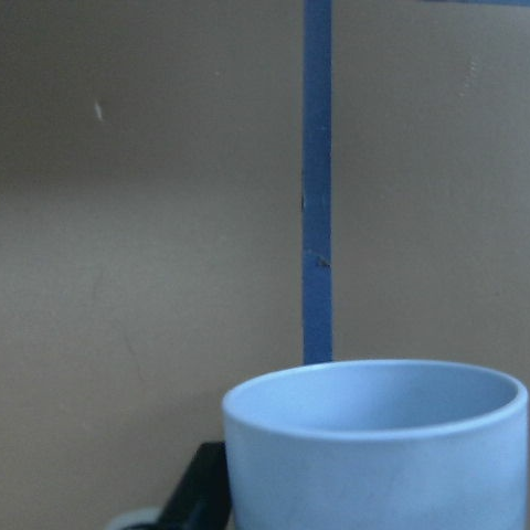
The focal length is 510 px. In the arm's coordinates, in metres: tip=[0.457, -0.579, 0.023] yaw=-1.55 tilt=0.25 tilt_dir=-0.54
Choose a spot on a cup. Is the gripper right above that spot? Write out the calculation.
Cup: at (374, 454)
Going straight down, the gripper lands at: (381, 451)
Error right in the picture ≈ -0.011 m
Error up in the picture ≈ 0.011 m
Picture right, in the arm's axes = (cos(yaw), sin(yaw)) = (cos(-1.55), sin(-1.55)) = (0.021, -1.000)
Picture up, in the arm's axes = (-sin(yaw), cos(yaw)) = (1.000, 0.021)
Move = error right × picture right + error up × picture up = -0.011 × (0.021, -1.000) + 0.011 × (1.000, 0.021) = (0.011, 0.011) m
New position = tip + move = (0.457, -0.579) + (0.011, 0.011) = (0.468, -0.568) m
Distance to move = √(0.011² + 0.011²) = 0.016 m
Lined up (within 0.02 m)? 0.016 < 0.02, so yes
